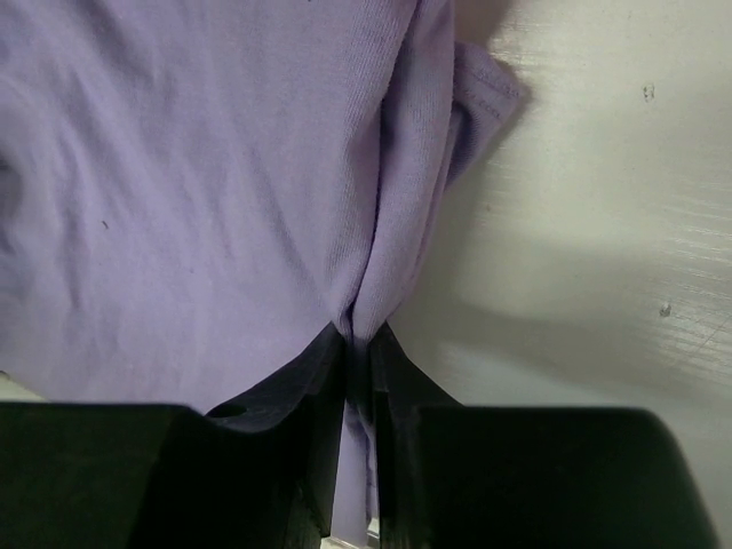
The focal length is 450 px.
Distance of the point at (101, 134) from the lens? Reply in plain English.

The image puts the point at (101, 134) at a depth of 18.2 cm.

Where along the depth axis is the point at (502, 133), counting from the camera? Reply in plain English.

The image puts the point at (502, 133) at a depth of 13.6 cm.

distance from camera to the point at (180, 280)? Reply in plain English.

From the lens, the point at (180, 280) is about 18.9 cm away.

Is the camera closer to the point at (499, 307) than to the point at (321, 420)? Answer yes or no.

no

